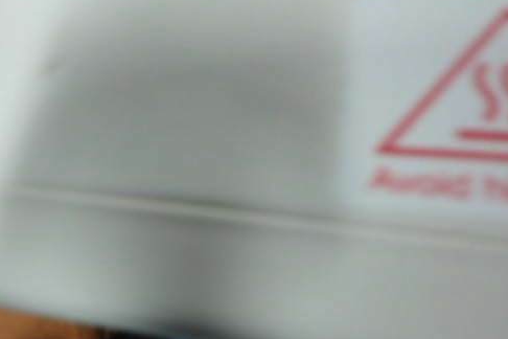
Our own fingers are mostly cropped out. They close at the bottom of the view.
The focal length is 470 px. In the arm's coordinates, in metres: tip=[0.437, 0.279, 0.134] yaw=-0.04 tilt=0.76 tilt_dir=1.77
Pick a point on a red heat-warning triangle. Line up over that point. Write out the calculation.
Red heat-warning triangle: at (482, 95)
Going straight down, the gripper lands at: (207, 331)
Gap right in the image: about 0.055 m
Gap up in the image: about 0.023 m
Image right, in the arm's axes = (cos(yaw), sin(yaw)) = (cos(-0.04), sin(-0.04)) = (0.999, -0.040)
Image up, in the arm's axes = (-sin(yaw), cos(yaw)) = (0.040, 0.999)
Move = gap right * image right + gap up * image up = 0.055 * (0.999, -0.040) + 0.023 * (0.040, 0.999) = (0.056, 0.021) m
Target = tip + move = (0.437, 0.279) + (0.056, 0.021) = (0.493, 0.300) m
Distance to move = sqrt(0.056^2 + 0.021^2) = 0.060 m
Lined up already (within 0.02 m)? 0.060 >= 0.02, so no
